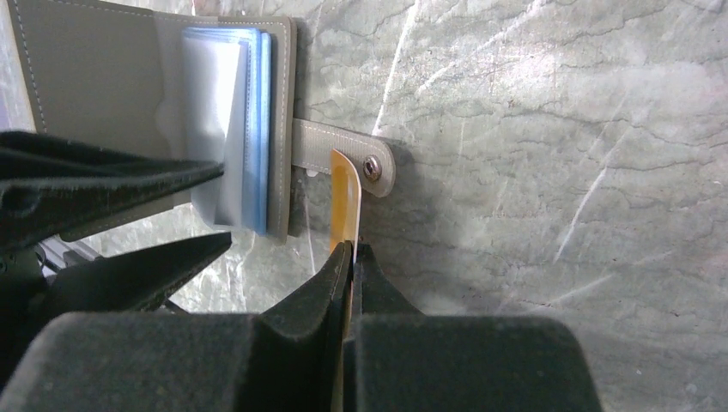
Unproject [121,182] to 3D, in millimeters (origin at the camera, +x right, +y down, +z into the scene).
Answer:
(-92, -8, 136)

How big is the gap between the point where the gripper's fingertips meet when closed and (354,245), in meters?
0.01

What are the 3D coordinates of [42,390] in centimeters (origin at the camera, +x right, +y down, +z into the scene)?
(-2.6, 1.5, 2.9)

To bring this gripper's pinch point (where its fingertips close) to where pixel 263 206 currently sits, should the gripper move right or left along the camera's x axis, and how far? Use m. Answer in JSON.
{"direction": "left", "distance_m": 0.046}

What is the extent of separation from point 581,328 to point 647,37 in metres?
0.08

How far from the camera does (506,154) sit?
4.61 inches

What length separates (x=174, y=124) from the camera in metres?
0.20

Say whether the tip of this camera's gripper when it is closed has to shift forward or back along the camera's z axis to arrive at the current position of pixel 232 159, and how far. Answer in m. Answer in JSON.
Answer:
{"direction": "forward", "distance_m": 0.032}

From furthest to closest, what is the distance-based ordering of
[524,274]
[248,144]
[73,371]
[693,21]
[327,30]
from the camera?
[248,144] → [327,30] → [524,274] → [693,21] → [73,371]

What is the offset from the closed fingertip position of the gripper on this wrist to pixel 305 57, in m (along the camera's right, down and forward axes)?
(-0.022, -0.081, 0.009)

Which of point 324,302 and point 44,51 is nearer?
point 324,302

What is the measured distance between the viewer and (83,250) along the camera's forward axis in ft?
1.40

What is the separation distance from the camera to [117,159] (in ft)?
0.52

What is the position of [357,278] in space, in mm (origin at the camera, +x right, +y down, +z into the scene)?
(-4, 20, 103)

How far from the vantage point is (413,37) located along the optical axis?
126 millimetres

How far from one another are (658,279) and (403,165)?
8.5 centimetres

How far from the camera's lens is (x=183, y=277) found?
16.3cm

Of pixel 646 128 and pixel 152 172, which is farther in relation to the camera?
pixel 152 172

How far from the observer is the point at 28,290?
148mm

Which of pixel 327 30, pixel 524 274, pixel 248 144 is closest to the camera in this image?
pixel 524 274

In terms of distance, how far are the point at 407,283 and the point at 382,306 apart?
72mm

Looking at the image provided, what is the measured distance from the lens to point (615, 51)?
94 mm

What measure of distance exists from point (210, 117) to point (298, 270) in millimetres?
89

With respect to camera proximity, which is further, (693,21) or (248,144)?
(248,144)

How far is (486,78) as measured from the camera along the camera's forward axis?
0.12 metres

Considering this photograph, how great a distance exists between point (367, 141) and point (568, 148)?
2.78 inches
